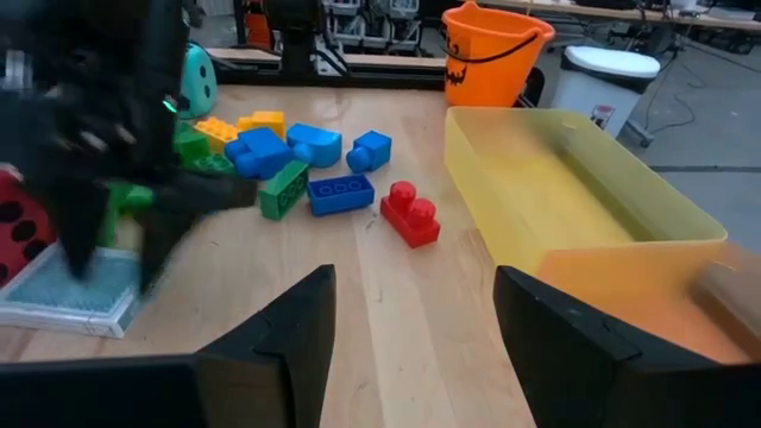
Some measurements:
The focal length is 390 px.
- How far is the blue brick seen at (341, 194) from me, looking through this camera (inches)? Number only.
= 15.0
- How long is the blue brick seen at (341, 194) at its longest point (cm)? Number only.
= 6.5
